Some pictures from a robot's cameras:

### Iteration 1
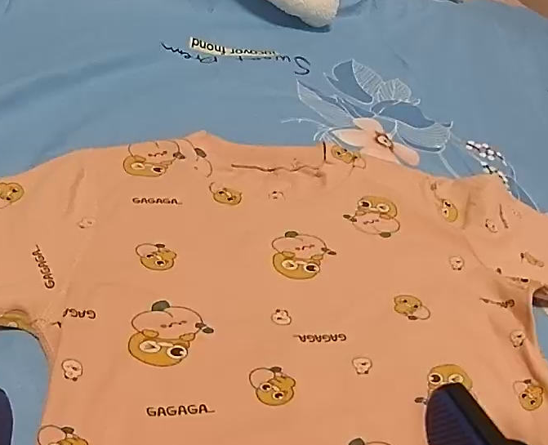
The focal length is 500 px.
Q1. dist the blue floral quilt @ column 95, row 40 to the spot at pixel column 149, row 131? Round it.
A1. 17 cm

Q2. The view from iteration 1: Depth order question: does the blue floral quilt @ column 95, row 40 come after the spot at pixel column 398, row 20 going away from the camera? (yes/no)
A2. No


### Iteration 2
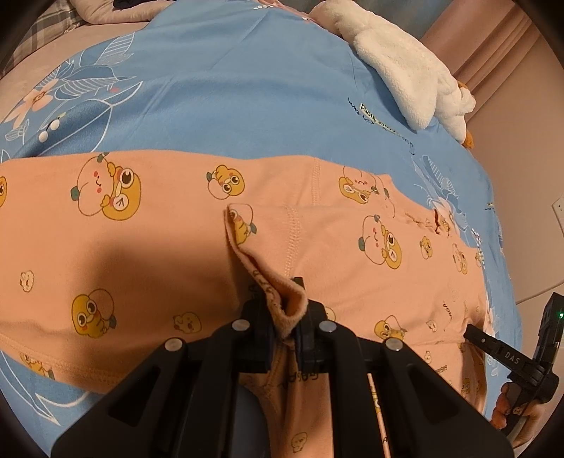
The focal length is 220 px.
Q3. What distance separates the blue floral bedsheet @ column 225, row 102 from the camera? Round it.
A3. 16 cm

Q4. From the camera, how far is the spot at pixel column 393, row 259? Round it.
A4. 15 cm

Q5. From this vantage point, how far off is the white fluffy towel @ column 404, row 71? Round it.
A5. 32 cm


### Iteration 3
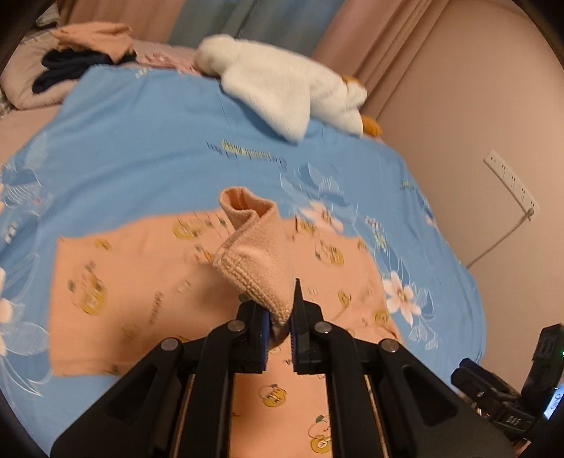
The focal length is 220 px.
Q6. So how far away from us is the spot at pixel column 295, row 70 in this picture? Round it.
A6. 44 cm

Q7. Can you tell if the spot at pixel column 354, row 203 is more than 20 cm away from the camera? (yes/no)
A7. Yes

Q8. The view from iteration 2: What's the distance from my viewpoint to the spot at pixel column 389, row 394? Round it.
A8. 5 cm

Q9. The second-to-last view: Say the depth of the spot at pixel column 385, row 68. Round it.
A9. 31 cm

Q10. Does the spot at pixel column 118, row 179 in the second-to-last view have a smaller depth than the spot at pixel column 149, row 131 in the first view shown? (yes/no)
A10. Yes

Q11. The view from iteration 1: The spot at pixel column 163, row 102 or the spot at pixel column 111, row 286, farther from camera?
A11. The spot at pixel column 163, row 102

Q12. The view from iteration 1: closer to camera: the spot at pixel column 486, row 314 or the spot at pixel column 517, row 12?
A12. The spot at pixel column 486, row 314

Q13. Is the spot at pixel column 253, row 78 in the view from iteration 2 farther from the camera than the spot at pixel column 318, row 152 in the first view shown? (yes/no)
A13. No

